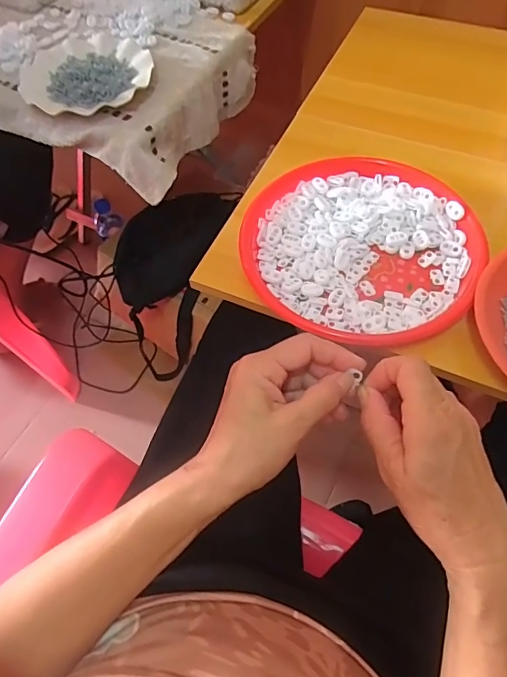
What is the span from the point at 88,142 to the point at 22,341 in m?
0.415

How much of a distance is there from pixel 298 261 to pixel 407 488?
0.261 meters

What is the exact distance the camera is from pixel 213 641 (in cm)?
31.3

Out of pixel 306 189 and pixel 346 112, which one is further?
pixel 346 112

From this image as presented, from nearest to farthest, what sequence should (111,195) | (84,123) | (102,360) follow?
(84,123), (102,360), (111,195)

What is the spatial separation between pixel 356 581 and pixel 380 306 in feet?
0.927

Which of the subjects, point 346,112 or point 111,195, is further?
point 111,195

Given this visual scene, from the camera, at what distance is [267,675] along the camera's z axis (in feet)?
0.971

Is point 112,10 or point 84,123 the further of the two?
point 112,10

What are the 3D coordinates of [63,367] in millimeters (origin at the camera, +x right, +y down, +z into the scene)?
(-381, 59, 939)

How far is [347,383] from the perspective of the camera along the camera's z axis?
0.323 m

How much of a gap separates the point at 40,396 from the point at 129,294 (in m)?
0.368

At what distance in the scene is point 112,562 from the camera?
297mm

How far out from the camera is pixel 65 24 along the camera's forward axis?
2.338ft

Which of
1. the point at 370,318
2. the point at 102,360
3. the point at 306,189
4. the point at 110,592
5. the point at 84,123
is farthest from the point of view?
the point at 102,360

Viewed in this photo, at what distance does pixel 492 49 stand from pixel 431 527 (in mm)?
663

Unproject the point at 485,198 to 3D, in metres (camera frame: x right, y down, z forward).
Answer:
(0.289, -0.173, 0.583)

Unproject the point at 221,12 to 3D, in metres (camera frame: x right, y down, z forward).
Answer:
(-0.049, -0.500, 0.718)

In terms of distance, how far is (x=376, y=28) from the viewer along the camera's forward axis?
2.198 ft

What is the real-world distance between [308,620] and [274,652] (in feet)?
0.142

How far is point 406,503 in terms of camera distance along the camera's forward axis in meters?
0.290

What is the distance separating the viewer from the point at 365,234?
489 millimetres

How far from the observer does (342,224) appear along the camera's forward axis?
48.9cm
